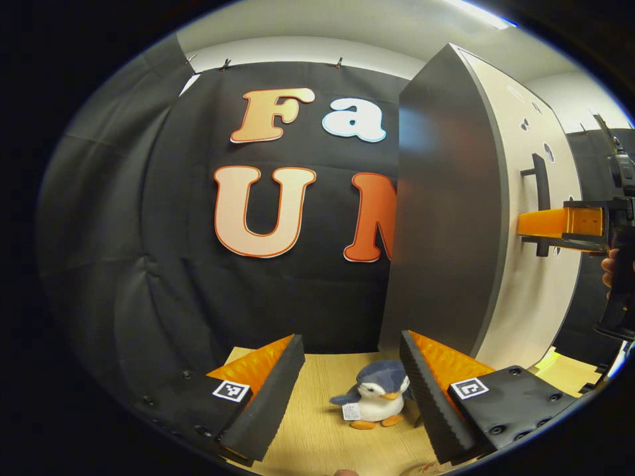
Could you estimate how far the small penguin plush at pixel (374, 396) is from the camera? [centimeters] Around 26 cm.
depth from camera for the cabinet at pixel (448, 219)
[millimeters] The camera is 270 mm from the cabinet at pixel (448, 219).
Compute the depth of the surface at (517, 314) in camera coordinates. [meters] Roughly 0.17 m.
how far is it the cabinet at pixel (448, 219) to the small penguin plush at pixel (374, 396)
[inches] roughly 14 in
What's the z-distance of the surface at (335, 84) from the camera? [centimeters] About 63 cm.
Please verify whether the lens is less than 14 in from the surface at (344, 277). No
